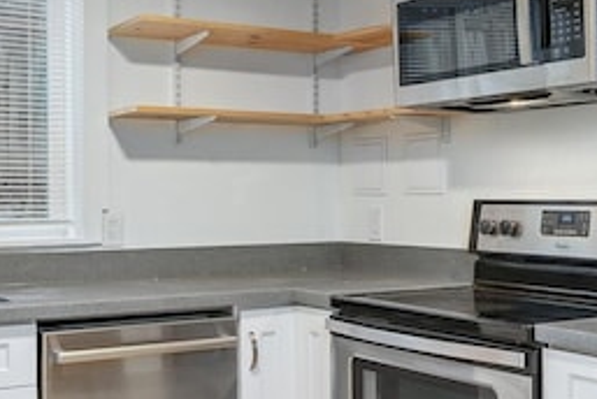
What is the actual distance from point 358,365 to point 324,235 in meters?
1.13

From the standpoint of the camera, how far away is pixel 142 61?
10.8 feet

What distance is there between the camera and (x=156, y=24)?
306 centimetres

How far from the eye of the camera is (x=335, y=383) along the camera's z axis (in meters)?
2.71

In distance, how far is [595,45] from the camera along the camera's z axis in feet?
7.44

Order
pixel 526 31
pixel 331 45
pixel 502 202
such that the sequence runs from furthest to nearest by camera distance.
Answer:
pixel 331 45 → pixel 502 202 → pixel 526 31

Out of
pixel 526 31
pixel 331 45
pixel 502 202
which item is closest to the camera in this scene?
pixel 526 31

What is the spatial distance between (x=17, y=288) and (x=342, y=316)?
3.32 ft

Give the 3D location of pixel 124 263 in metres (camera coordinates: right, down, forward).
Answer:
(-0.60, 0.22, 3.22)

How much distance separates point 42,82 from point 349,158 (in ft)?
3.96

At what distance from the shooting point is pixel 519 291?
2810mm

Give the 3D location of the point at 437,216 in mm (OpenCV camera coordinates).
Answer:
(475, 60, 3294)

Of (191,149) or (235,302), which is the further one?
(191,149)

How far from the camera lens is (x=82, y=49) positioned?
318 centimetres

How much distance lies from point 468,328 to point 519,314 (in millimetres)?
153

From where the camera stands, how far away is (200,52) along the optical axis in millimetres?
3414

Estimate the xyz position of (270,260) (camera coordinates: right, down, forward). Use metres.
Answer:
(-0.11, 0.23, 3.54)

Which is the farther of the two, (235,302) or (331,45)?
(331,45)

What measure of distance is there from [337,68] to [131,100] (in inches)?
34.4

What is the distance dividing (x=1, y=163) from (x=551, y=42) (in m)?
1.77

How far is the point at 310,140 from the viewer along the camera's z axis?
3692 mm

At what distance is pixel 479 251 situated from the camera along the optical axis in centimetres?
294

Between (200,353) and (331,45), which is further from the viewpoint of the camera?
(331,45)
